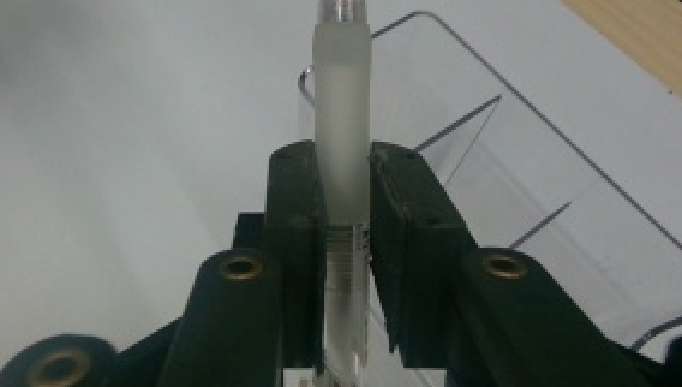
Measured from the camera, the spot at pixel 157,231 is 25.9 cm away.
The distance from the camera to the spot at pixel 587,66 comes out to 33.5 cm.
The Euclidean distance from the spot at pixel 44,207 to the spot at pixel 467,147 measures 21.0 cm.
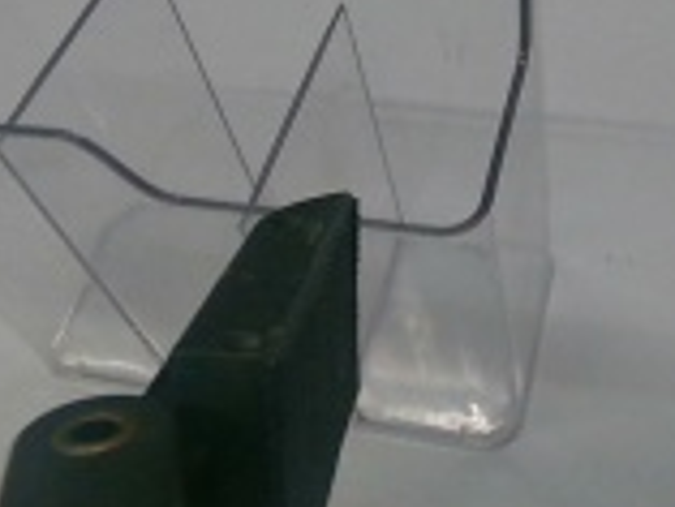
Measured from the camera, the spot at pixel 109,418 is 7.5 cm away.
The distance from the camera to the spot at pixel 217,126 comes out to 24.2 cm.
The Euclidean distance from the spot at pixel 109,418 to the spot at pixel 578,251 measures 19.9 cm.
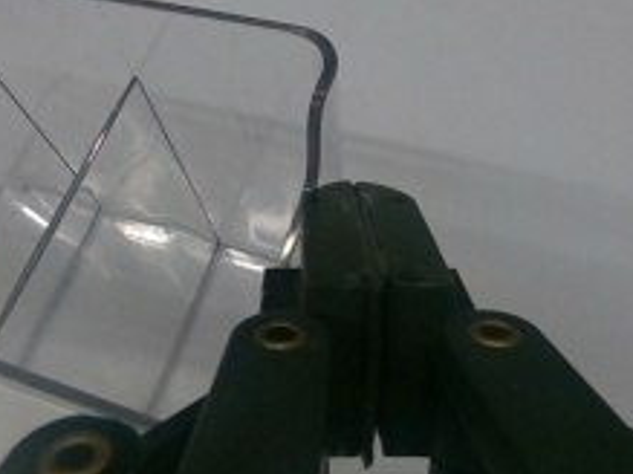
Measured from the camera, the spot at pixel 593,39 is 22.6 cm away.
The distance from the camera to the spot at pixel 250,218 comes out to 19.2 cm.
The Euclidean distance from the spot at pixel 559,290 to the spot at pixel 617,342 measures 2.1 cm.
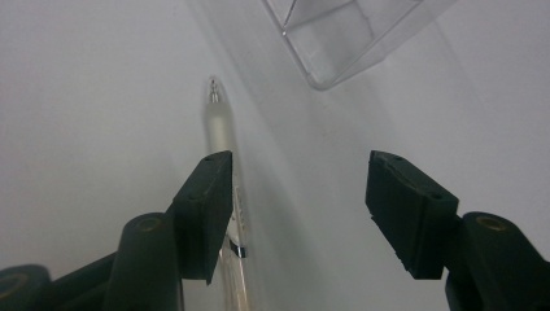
Measured from the camera, the spot at pixel 145,69 is 16.1 cm away.
The distance from the camera to the spot at pixel 513,153 comes out to 20.1 cm.
The Euclidean distance from the spot at pixel 118,61 to the spot at pixel 513,38 measures 27.7 cm.
